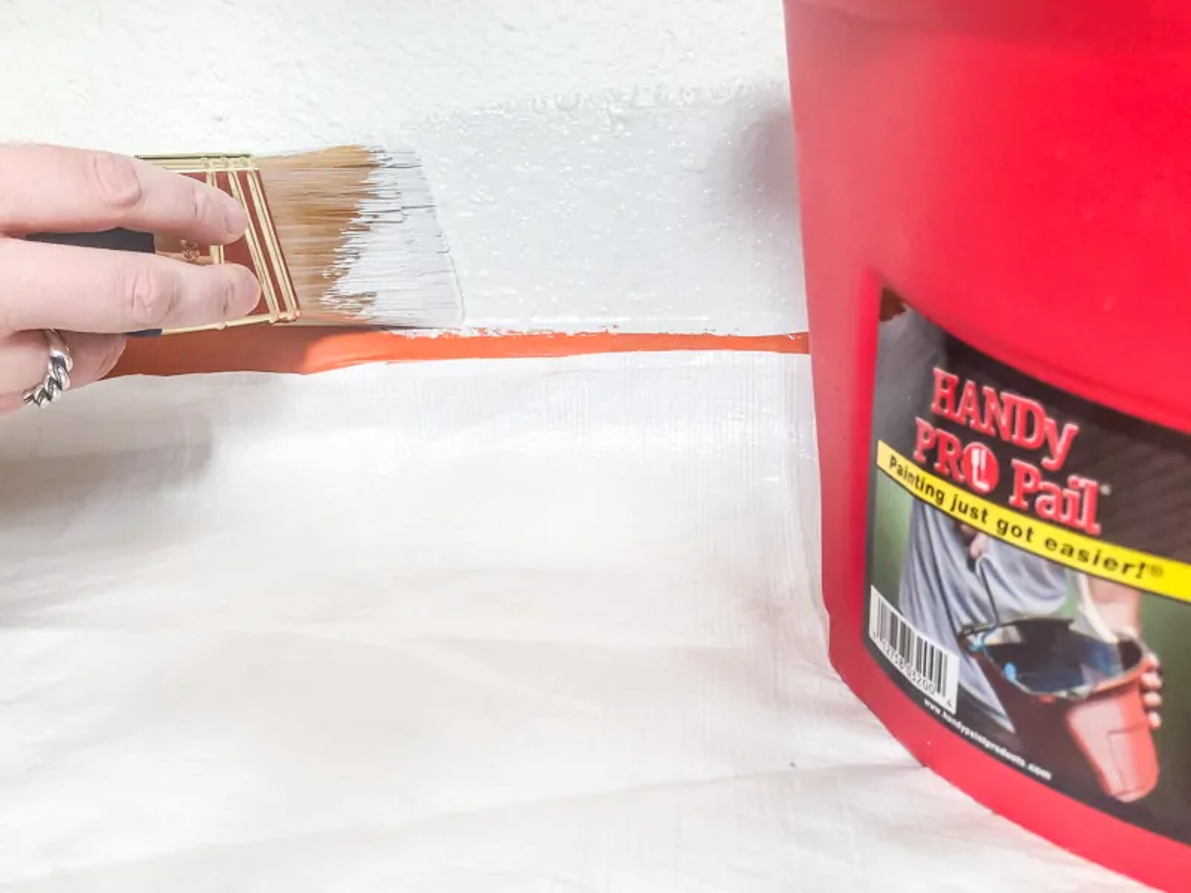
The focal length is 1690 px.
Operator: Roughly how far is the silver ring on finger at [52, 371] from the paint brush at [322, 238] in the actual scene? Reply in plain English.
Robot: The silver ring on finger at [52, 371] and the paint brush at [322, 238] sit about 0.118 m from each other.
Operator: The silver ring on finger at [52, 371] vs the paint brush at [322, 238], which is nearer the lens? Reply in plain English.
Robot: Out of the silver ring on finger at [52, 371] and the paint brush at [322, 238], closest to the camera is the silver ring on finger.
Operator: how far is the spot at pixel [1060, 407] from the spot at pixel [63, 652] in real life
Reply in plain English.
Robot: Between the spot at pixel [63, 652] and the spot at pixel [1060, 407], the distance is 0.309 m.
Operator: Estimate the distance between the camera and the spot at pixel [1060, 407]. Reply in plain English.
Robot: From the viewpoint of this photo, the spot at pixel [1060, 407] is 0.384 m away.
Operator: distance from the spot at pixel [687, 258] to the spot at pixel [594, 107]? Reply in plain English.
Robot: The segment joining the spot at pixel [687, 258] and the spot at pixel [594, 107] has a length of 0.063 m.
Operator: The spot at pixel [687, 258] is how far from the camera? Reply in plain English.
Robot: In this image, the depth of the spot at pixel [687, 258] is roughly 0.583 m.
